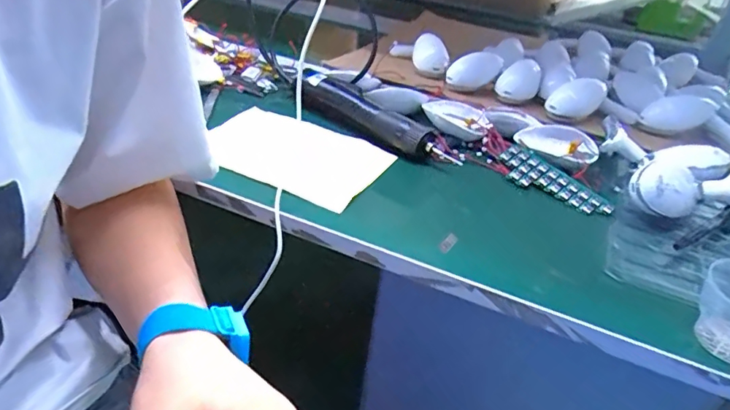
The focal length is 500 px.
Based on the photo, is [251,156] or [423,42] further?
[423,42]

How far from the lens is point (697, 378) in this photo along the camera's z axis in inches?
13.08

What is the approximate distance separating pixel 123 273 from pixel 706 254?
462 mm

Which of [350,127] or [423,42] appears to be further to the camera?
[423,42]

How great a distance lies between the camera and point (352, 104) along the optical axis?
1.813 ft

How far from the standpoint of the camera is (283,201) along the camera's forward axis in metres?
0.430

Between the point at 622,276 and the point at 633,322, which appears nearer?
the point at 633,322

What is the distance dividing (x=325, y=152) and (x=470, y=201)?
0.187 meters

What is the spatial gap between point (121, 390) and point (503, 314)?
30.9 cm

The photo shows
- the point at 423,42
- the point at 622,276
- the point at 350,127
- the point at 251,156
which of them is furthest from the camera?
the point at 423,42

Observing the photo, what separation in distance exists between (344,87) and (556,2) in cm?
88.3

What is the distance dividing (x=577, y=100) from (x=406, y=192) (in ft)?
0.773

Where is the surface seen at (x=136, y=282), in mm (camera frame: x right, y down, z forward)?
(-156, 53, 341)

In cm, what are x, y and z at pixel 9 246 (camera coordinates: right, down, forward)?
(-17.4, 2.0, 24.4)

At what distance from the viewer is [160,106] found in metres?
0.332

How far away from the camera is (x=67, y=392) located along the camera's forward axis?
0.341 meters

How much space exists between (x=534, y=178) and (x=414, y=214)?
137 mm

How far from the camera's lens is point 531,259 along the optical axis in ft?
1.330

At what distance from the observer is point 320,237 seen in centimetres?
41.5

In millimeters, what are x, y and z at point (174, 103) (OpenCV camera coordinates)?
(-130, -69, 339)

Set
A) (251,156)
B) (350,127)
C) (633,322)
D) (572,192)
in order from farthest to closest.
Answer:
1. (251,156)
2. (350,127)
3. (572,192)
4. (633,322)

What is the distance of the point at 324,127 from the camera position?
0.553 meters

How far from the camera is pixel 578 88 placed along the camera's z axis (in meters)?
0.560
